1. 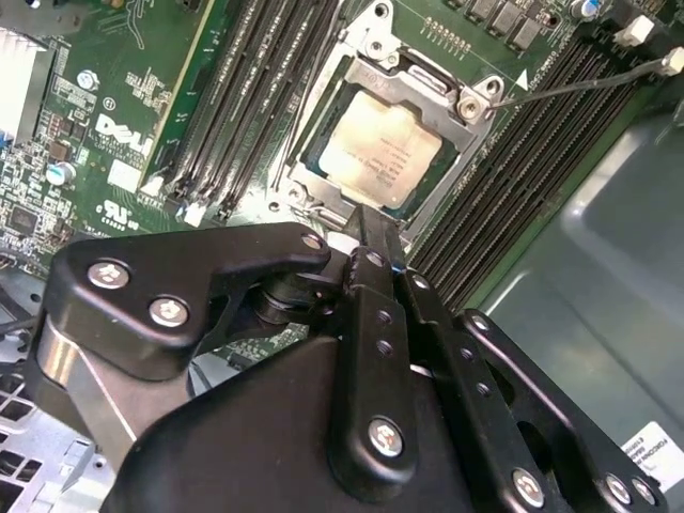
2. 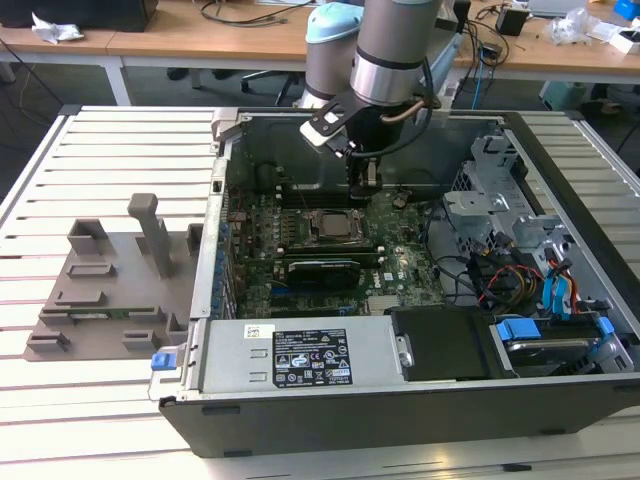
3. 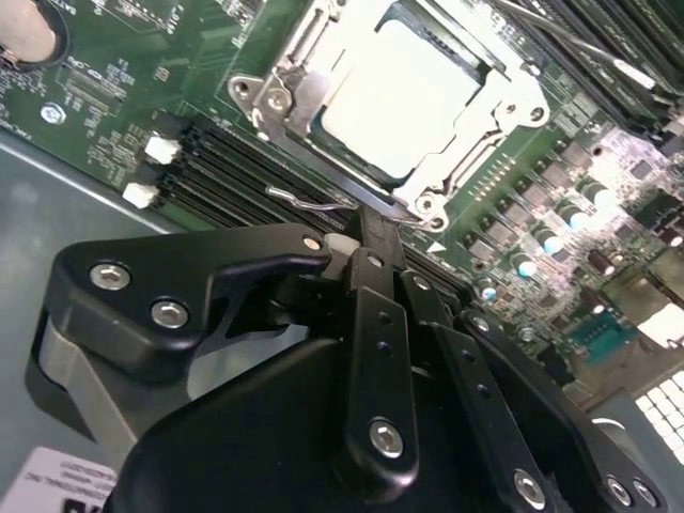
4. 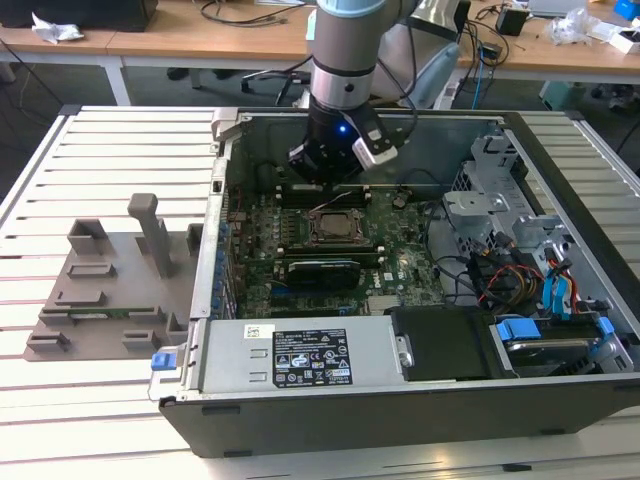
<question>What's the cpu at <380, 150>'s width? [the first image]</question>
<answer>It's about 1.7 inches across.</answer>
